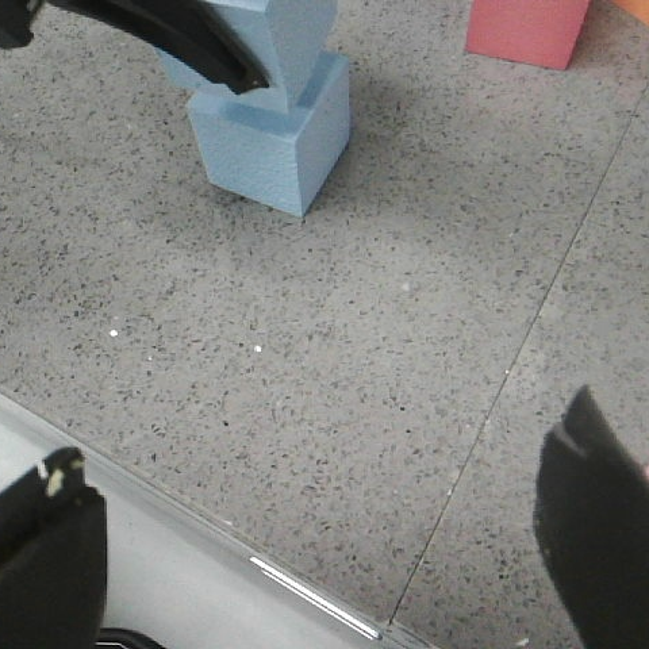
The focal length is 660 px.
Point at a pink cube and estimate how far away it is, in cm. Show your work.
Position in the image: (536, 33)
Edges: (468, 34), (579, 34)
Size in the image = 579 - 468 = 111 px
Actual size ≈ 6.0 cm
Distance = focal length * actual size / size in the image = 660 * 6.0 / 111 = 35.7 cm
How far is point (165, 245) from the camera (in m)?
0.353
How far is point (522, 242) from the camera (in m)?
0.339
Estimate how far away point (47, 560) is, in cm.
9.6
